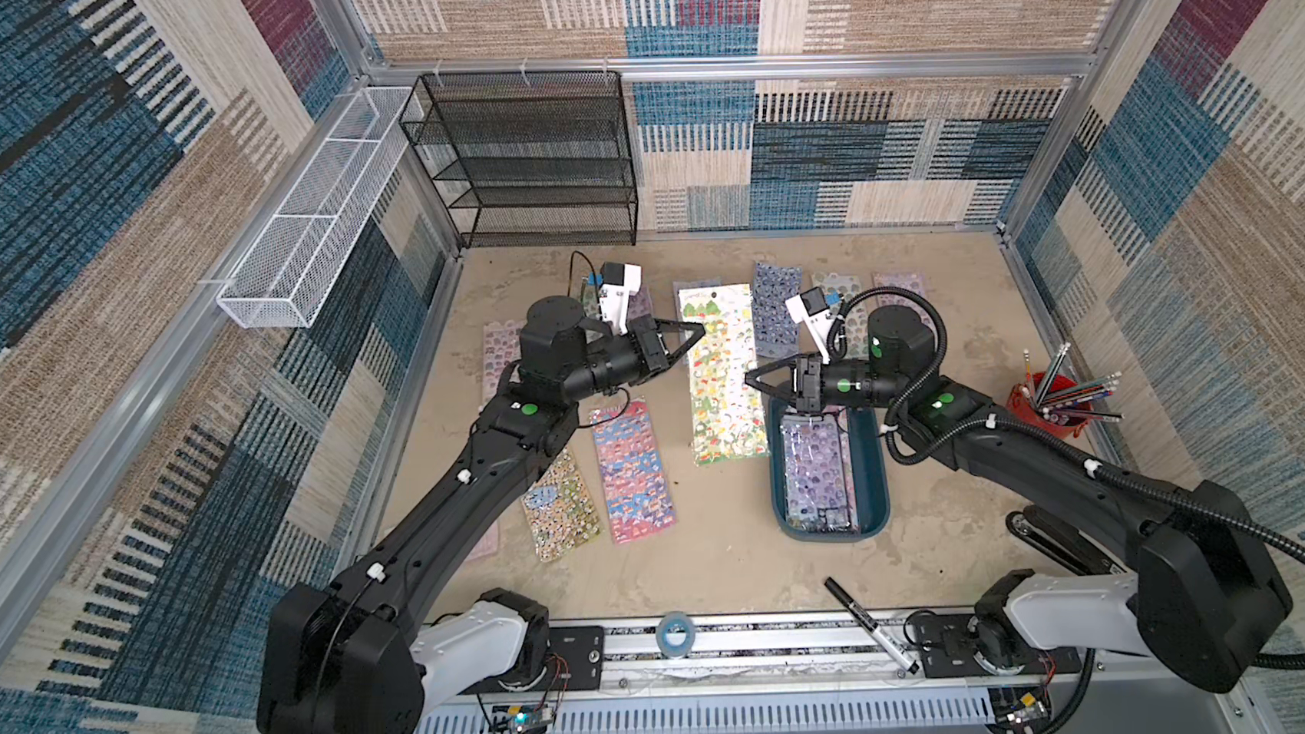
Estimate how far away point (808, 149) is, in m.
1.116
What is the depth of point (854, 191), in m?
1.200
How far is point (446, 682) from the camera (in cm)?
51.3
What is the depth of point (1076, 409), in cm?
86.0
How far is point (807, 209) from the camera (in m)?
1.239
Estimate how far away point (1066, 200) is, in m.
1.086
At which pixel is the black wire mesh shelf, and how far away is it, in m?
(514, 157), 1.120 m
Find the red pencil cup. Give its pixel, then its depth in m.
(1068, 402), 0.870 m
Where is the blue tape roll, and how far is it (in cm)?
(670, 649), 75.3 cm
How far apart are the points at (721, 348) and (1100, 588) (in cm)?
45.4
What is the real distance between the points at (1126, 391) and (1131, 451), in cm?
9.5
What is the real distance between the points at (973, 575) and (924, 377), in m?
0.391
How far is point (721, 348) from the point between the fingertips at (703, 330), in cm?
3.6
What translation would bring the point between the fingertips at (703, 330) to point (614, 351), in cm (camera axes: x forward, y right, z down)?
-7.6, -9.9, 1.8
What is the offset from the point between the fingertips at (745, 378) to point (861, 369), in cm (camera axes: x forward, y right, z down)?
-6.2, 13.2, -1.9
